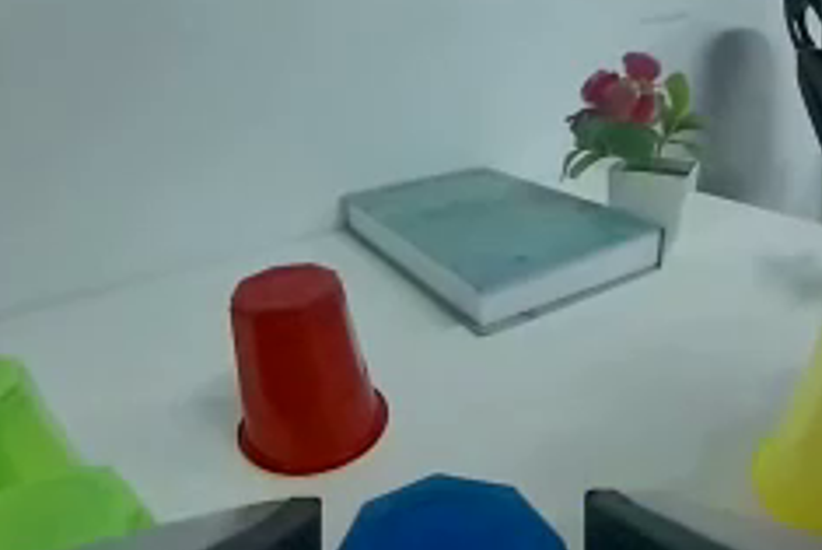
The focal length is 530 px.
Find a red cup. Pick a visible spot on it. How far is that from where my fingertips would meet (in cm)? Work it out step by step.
Where the fingertips would meet: pixel (493, 491), depth ~ 11.0 cm
Red cup: pixel (313, 415), depth ~ 21.4 cm
Forward = object depth - fingertip depth = 21.4 - 11.0 = 10.4 cm
Right of the fingertips ~ -6.9 cm
Down from the fingertips ~ 1.7 cm
Distance = sqrt(forward**2 + right**2 + down**2) = sqrt(10.4**2 + (-6.9)**2 + 1.7**2) = 12.6 cm
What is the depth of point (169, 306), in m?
0.371
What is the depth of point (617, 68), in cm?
66.8
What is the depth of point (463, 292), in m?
0.328
